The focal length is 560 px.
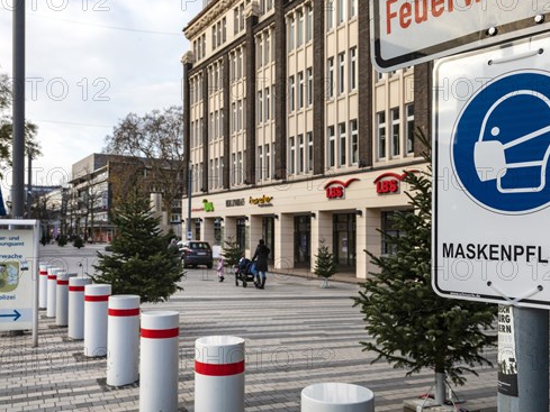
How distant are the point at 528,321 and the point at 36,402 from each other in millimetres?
6196

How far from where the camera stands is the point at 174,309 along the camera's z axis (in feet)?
46.8

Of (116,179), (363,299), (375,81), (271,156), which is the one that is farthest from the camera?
(116,179)

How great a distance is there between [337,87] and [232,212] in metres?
15.7

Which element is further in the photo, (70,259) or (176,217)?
(176,217)

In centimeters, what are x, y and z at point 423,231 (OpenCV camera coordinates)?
(142, 25, 530)

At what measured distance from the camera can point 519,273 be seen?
1.30m

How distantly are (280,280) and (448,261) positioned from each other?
25.0m

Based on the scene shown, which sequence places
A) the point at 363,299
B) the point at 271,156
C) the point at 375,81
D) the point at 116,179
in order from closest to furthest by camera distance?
the point at 363,299
the point at 375,81
the point at 271,156
the point at 116,179

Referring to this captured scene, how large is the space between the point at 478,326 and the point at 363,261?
67.9 ft

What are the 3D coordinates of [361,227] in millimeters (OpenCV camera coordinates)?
(4076, 1004, 26198)

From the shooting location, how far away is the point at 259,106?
37.7m

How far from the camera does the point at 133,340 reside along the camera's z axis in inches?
268

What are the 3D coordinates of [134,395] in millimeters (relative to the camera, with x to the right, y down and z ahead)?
(-1612, 2181, 6453)

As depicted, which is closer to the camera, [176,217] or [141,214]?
[141,214]

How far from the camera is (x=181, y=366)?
25.8 feet

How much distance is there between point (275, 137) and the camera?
115ft

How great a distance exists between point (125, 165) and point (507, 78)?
2515 inches

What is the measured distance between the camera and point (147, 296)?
36.6ft

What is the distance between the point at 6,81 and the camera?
37.7 meters

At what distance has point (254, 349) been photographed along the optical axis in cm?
919

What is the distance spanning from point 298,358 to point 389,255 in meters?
3.55
